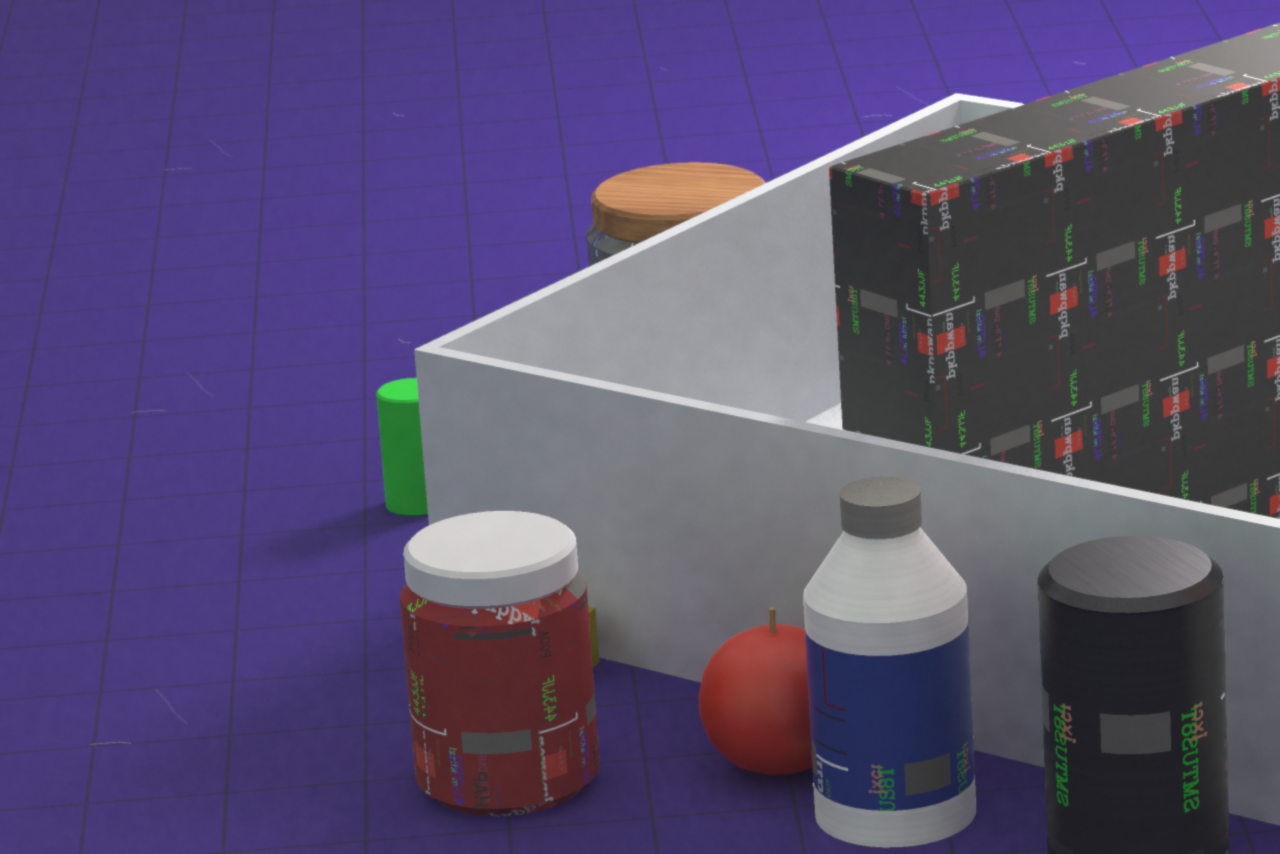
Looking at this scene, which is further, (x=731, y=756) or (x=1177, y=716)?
(x=731, y=756)

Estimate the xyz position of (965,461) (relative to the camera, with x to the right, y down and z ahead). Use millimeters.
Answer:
(124, 13, 1848)

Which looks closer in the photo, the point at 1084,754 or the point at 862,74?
the point at 1084,754

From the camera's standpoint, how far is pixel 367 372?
234.1cm

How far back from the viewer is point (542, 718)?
184.3 centimetres

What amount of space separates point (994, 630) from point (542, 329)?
292 mm

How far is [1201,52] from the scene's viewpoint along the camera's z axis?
2033mm

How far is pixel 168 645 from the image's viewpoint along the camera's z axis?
203.9cm

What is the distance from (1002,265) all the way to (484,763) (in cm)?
28.6

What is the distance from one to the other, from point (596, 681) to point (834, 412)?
0.307 m

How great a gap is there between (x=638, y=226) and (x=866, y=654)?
0.487 metres

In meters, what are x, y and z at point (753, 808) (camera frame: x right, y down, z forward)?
(0.043, 0.145, 1.852)

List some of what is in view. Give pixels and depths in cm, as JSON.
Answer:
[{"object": "bottle", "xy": [889, 676], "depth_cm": 178.8}]

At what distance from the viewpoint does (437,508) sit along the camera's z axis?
6.655ft

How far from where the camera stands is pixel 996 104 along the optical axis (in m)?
2.279

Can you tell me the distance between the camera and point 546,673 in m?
1.838

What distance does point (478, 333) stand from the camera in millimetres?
2028

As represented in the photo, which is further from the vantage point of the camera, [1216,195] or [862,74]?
[862,74]
